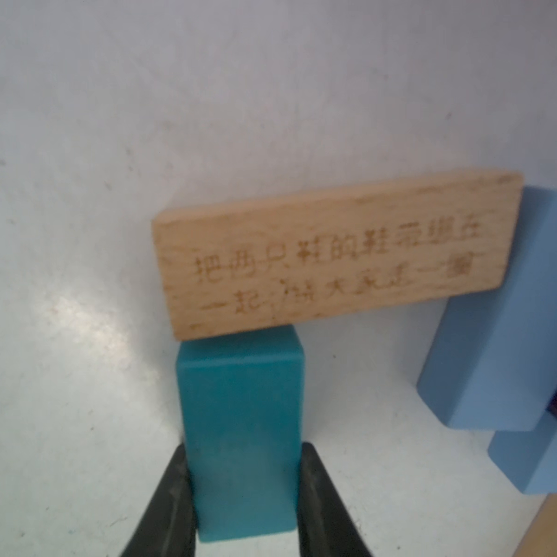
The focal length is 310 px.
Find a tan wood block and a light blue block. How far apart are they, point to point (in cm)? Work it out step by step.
Tan wood block: pixel (304, 256), depth ≈ 6.1 cm
Light blue block: pixel (511, 333), depth ≈ 7.3 cm
Offset in the image plane ≈ 5.3 cm
Depth offset = 7.3 - 6.1 = 1.2 cm
Total distance = √(offset in the image plane² + depth offset²) = √(5.3² + 1.2²) = 5.4 cm
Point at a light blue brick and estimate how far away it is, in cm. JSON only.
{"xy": [551, 459], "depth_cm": 9.1}
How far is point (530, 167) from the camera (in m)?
0.073
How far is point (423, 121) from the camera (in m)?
0.067
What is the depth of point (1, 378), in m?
0.079
